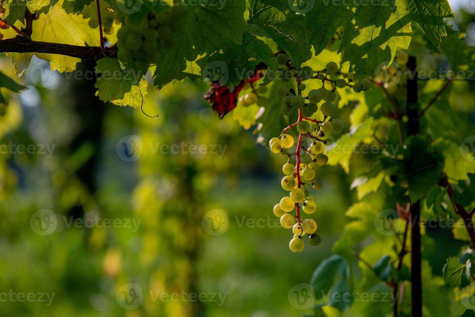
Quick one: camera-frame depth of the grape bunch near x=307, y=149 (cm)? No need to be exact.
55
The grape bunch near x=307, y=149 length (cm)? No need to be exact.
18
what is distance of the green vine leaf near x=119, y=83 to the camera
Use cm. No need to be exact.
51
